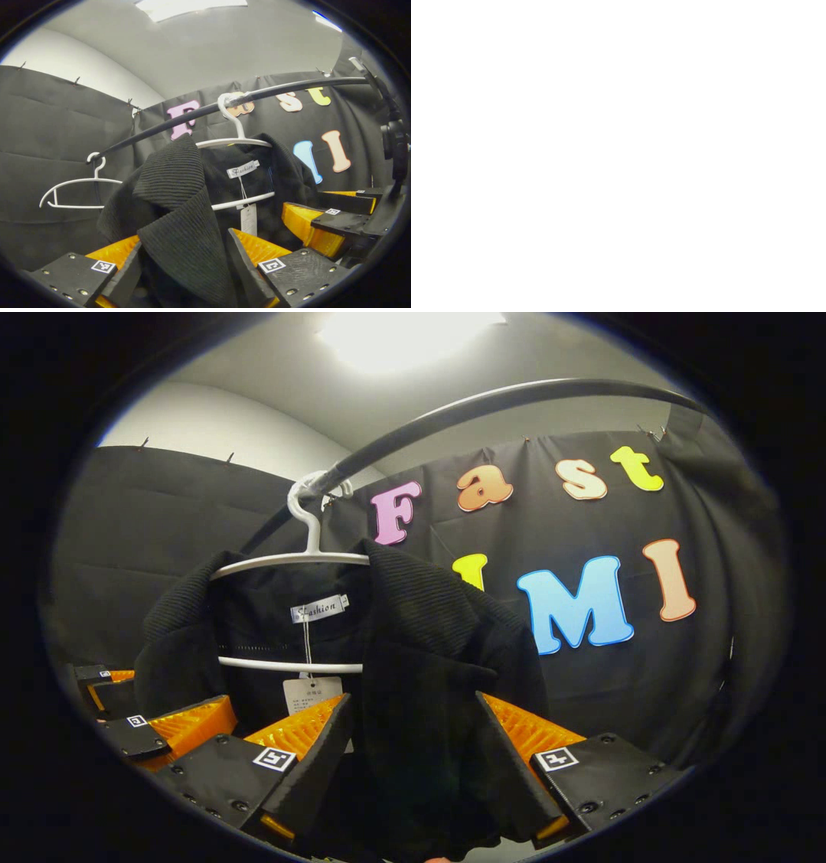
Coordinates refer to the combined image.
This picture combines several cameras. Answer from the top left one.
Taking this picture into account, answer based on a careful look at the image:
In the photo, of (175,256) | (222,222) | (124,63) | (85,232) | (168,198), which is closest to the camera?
(175,256)

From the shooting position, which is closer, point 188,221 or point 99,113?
point 188,221

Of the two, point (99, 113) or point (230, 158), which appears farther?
point (99, 113)

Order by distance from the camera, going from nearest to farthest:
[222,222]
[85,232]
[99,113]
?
1. [222,222]
2. [85,232]
3. [99,113]

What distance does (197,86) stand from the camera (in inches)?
101.60

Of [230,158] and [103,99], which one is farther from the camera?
[103,99]

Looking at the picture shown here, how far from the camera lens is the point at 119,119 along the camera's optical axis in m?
1.14

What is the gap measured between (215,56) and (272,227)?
8.067 feet

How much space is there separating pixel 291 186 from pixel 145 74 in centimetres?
277.1

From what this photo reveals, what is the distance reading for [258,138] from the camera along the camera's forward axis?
252 mm

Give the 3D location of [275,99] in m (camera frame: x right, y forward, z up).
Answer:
(0.519, 0.941, 0.445)

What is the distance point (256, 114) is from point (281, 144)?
2.664ft

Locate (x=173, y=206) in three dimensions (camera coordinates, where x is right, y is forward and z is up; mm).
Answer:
(-25, 111, -47)

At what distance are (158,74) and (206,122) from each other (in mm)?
1877

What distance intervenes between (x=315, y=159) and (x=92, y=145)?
1449 mm

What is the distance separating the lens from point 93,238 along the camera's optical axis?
1.895 feet

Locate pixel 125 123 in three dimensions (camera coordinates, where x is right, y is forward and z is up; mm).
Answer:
(-707, 1195, 318)

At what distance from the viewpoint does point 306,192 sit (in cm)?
22.7

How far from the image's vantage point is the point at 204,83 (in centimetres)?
250.2

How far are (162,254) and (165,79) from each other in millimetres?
2841

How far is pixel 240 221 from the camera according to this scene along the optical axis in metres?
0.20

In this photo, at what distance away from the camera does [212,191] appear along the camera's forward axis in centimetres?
21.3

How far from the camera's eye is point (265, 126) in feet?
2.99
